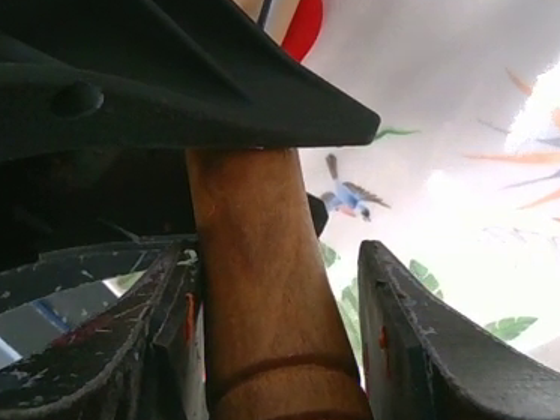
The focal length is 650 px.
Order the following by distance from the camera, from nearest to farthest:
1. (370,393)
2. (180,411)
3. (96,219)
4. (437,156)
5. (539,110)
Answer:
(180,411) → (370,393) → (96,219) → (539,110) → (437,156)

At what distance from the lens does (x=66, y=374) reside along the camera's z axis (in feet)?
0.25

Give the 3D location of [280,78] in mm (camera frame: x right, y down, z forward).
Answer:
(0, -32, 156)

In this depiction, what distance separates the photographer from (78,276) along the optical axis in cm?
15.6

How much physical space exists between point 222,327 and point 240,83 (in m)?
0.06

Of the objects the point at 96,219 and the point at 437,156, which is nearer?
the point at 96,219

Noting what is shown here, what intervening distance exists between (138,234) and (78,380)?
88 mm

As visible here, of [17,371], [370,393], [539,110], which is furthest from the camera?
[539,110]

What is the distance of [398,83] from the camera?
23.3 centimetres

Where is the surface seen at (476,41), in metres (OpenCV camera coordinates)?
(0.067, -0.057, 0.215)

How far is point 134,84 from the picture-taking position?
0.402ft

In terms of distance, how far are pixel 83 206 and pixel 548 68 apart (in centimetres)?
15.4

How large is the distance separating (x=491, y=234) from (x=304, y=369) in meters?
0.16

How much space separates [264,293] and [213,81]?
51 millimetres

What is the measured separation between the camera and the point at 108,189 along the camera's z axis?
167 mm

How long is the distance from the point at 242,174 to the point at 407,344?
0.215ft

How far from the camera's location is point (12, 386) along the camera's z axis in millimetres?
70

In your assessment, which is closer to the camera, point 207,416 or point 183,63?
point 207,416

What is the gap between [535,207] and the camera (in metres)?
0.24

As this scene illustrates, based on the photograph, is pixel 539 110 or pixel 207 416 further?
pixel 539 110

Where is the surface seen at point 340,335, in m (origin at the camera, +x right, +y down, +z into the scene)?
(0.011, 0.022, 0.119)

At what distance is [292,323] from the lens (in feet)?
0.38

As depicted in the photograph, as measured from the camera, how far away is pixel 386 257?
12.7 cm
